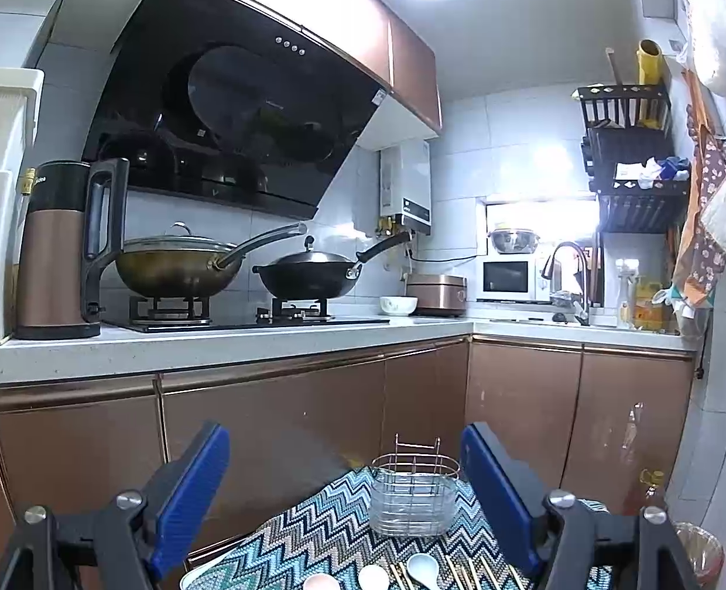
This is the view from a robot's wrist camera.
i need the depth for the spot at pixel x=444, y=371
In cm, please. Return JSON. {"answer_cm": 117.9}
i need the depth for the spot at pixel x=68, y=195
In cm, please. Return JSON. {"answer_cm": 36.6}
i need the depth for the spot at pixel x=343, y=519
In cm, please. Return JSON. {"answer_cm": 56.7}
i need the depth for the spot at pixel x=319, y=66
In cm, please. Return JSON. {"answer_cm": 95.1}
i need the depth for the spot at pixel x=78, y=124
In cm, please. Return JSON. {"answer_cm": 67.6}
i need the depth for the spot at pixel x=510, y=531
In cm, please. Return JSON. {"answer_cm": 7.9}
